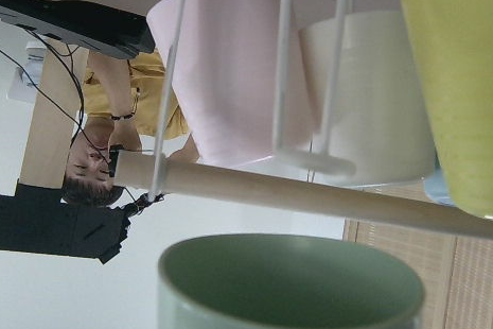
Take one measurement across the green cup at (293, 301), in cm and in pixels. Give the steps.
Physical size ≈ 7.5 cm
Edges: (159, 301), (422, 301)
Size in the image = 422 − 159 = 263 px
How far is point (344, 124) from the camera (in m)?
0.24
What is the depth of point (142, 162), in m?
0.19
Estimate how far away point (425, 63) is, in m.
0.18
